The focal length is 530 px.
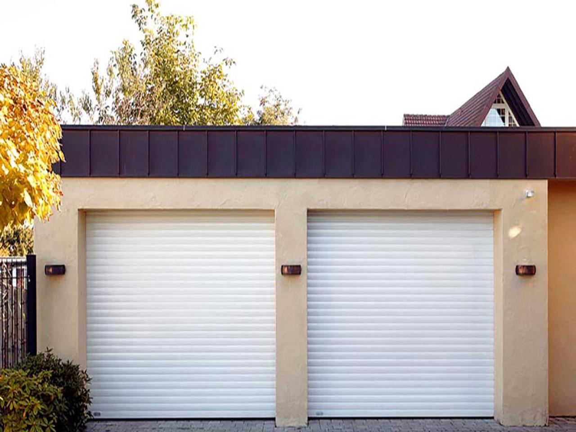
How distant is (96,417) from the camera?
7.12 metres

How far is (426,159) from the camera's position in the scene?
7051 mm

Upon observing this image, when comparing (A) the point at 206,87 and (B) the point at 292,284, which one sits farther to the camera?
(A) the point at 206,87

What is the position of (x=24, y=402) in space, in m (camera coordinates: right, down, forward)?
(-2.74, 1.94, 5.52)

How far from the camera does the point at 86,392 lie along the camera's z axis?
21.7ft

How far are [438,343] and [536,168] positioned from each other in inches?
106

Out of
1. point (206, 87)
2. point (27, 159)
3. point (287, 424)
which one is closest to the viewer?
point (27, 159)

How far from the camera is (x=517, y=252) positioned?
279 inches

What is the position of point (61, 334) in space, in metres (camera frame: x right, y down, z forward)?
(-2.94, 1.54, 6.93)

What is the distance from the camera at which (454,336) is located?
7.28 m

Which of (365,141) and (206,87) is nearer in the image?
(365,141)

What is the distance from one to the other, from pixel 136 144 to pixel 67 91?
1633cm

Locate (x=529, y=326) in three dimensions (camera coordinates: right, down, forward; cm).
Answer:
(318, 146, 702)

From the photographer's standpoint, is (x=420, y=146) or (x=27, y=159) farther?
(x=420, y=146)

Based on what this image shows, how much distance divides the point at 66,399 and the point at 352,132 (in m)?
4.81

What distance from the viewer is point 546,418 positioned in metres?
6.98

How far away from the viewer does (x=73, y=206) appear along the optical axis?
702 cm

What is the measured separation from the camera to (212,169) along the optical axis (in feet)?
23.0

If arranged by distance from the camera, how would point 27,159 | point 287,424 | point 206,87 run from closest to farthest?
point 27,159, point 287,424, point 206,87

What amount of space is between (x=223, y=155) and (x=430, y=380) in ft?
13.5

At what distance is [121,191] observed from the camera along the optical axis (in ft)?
23.1

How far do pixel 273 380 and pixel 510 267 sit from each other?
3.50 m

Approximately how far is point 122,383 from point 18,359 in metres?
1.41
